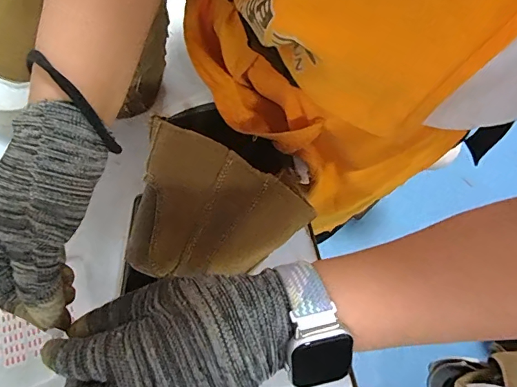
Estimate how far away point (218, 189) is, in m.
0.340
